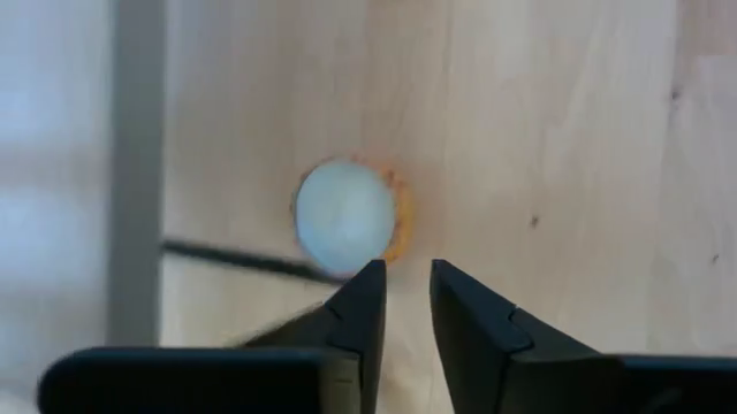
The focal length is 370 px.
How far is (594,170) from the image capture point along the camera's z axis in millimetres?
166

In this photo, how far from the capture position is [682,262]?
6.11 inches

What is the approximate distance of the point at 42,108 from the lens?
1.044 feet

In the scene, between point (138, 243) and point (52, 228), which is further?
point (52, 228)

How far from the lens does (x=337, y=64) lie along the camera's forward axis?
0.692ft

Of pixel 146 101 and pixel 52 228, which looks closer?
pixel 146 101

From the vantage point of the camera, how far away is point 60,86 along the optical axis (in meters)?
0.31

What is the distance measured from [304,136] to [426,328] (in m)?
0.13

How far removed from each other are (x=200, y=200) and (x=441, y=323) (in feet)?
0.70

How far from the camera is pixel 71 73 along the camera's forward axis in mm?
301

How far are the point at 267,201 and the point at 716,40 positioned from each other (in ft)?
0.75

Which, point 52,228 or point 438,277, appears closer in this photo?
point 438,277

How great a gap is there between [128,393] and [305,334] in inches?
1.17

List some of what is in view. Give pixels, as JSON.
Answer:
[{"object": "cream holder", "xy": [343, 219]}]

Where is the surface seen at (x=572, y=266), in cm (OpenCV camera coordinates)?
(9.2, 2.6, 17.0)

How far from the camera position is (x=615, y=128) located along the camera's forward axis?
16.2 cm

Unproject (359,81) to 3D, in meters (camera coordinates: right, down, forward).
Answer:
(-0.007, -0.072, 0.206)

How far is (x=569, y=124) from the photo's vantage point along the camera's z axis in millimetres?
169
